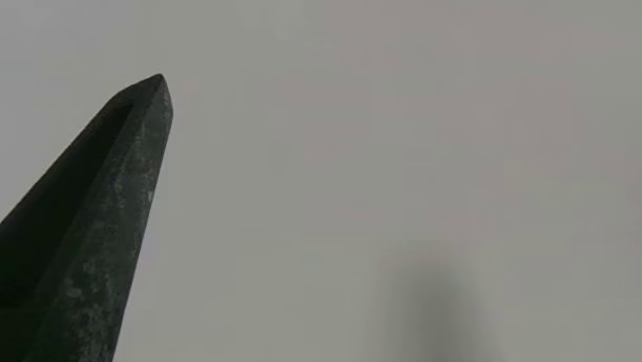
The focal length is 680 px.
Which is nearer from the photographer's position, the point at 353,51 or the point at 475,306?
the point at 475,306

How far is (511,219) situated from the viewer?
0.212m

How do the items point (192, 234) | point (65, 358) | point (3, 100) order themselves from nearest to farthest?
point (65, 358) → point (192, 234) → point (3, 100)

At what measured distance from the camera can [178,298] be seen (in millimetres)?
205

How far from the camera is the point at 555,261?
0.201 metres

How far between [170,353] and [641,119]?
0.575 ft

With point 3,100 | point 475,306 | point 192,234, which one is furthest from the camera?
point 3,100

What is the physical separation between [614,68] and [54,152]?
21.2 centimetres

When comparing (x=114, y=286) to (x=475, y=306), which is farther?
(x=475, y=306)

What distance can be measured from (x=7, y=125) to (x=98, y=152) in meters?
0.183

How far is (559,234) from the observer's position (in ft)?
0.680

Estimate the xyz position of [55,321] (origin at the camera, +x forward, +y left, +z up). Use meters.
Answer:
(0.077, 0.029, -0.015)

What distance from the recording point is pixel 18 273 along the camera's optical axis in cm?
8.1

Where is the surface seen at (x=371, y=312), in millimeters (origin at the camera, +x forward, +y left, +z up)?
(197, -15, -37)

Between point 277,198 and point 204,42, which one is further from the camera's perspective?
point 204,42

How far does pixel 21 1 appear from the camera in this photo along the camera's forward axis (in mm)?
316

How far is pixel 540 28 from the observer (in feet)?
0.893

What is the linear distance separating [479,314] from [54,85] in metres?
0.187

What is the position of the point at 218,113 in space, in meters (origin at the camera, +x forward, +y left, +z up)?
(0.256, 0.038, 0.026)

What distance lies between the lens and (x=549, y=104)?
243 mm

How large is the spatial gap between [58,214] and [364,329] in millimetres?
120

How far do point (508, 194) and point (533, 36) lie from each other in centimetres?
8.5

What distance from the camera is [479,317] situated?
19.2 centimetres
